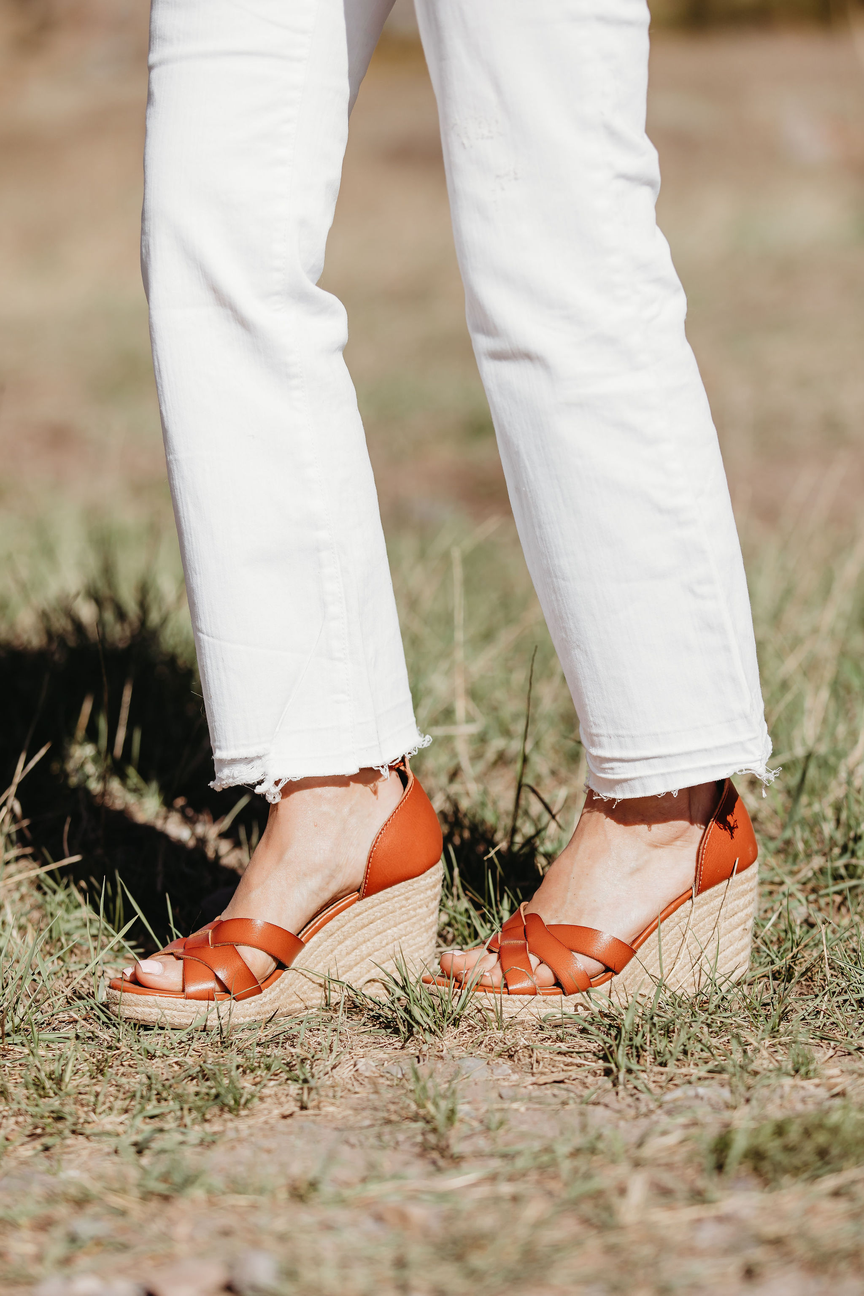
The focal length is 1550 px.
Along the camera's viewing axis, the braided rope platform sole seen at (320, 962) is 1051 mm out.
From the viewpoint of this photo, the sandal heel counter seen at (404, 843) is 1065 mm away.
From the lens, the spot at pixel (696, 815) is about 1040 mm away.
